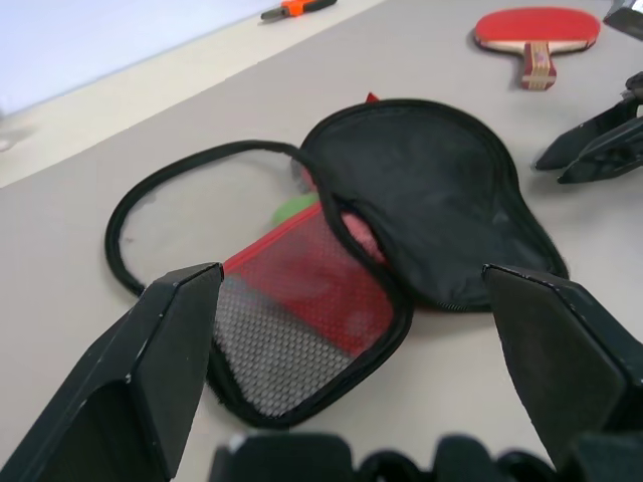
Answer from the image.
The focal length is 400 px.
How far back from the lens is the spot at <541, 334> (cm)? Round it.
About 8 centimetres.
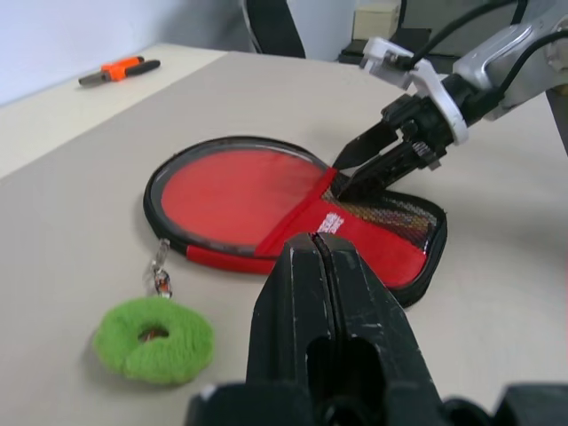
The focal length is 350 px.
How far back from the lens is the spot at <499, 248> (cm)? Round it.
About 29 centimetres.
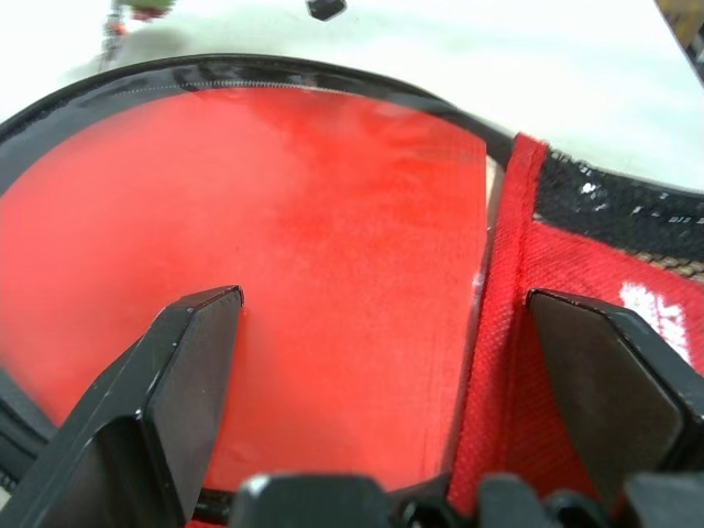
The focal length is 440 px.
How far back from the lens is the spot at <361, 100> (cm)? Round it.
About 16 centimetres.
